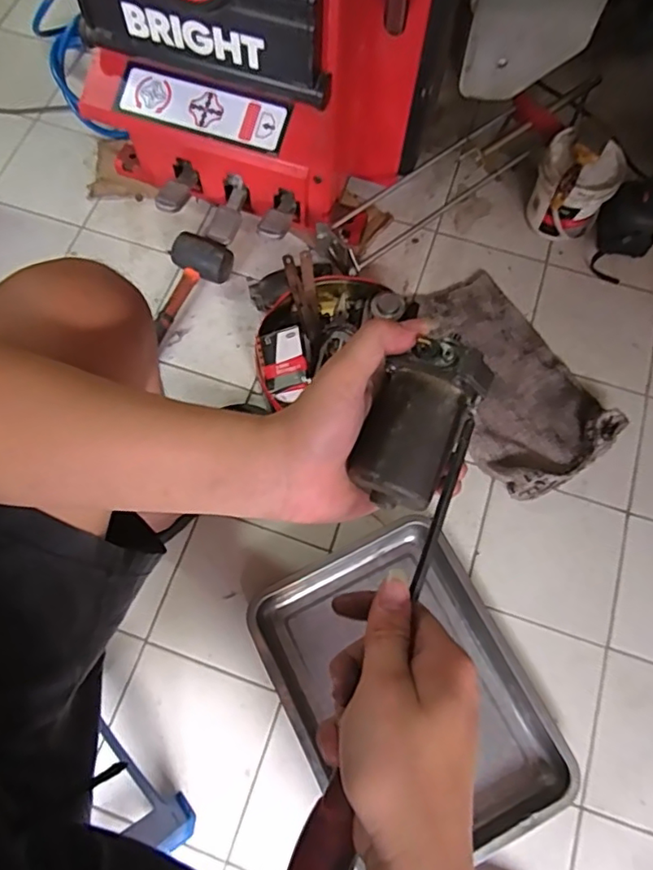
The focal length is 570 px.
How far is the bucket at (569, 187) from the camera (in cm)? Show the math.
Edges: (602, 131), (535, 231)
Physical size ≈ 20.3 cm
Size in pixels = √((602 − 535)² + (231 − 131)²) = 120 px
Depth = focal length × physical size / size in pixels = 570 × 20.3 / 120 = 96.4 cm
